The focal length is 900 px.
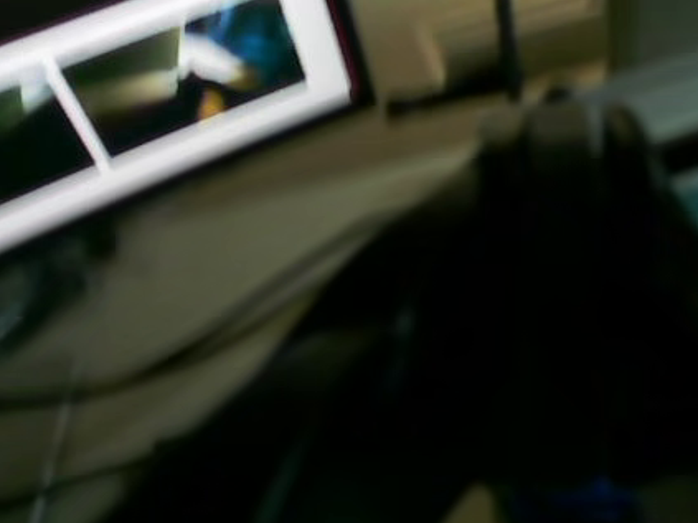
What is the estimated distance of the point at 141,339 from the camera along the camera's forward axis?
713 millimetres

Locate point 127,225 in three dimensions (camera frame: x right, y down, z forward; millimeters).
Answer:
(-173, -31, 795)

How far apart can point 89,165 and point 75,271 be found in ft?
0.922

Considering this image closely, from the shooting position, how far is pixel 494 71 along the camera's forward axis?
789 millimetres

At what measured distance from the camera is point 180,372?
0.684 meters

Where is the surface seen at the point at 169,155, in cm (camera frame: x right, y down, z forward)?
(-9.1, -5.7, 51.2)

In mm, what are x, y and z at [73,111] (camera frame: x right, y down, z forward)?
(-129, -74, 478)

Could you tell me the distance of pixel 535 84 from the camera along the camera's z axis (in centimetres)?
80.3

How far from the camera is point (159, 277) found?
0.748 metres

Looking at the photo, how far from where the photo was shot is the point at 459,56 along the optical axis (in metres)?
0.799

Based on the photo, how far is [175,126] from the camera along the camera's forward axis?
502mm

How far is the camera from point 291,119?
0.523 meters

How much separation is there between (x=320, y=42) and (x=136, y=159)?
0.375 feet

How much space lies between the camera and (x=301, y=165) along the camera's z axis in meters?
0.791
